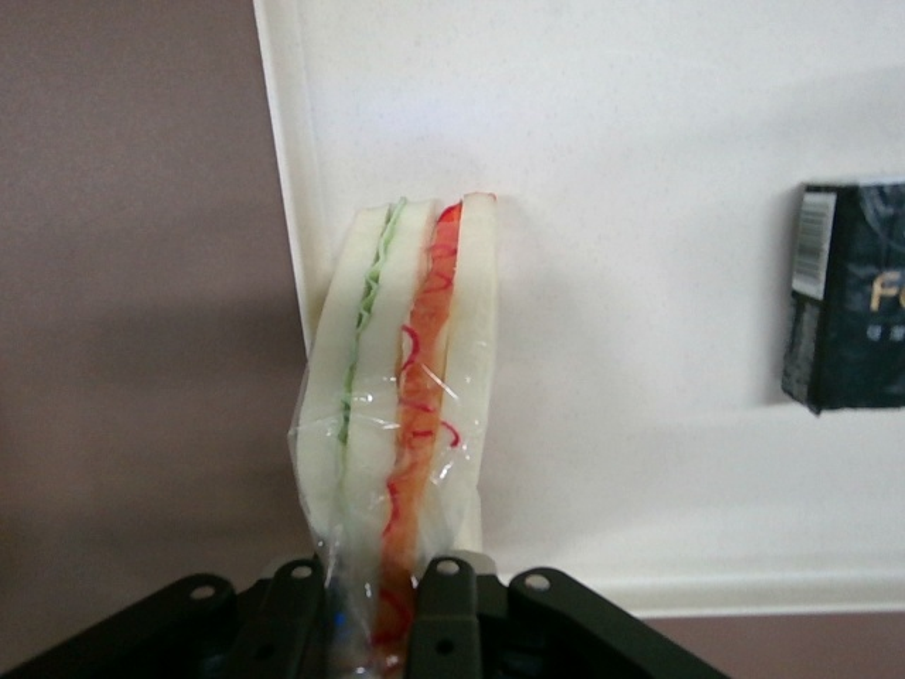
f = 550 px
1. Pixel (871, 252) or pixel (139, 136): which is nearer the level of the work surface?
pixel (139, 136)
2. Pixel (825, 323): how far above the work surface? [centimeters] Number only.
2.5
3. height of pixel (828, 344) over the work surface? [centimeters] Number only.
2.6
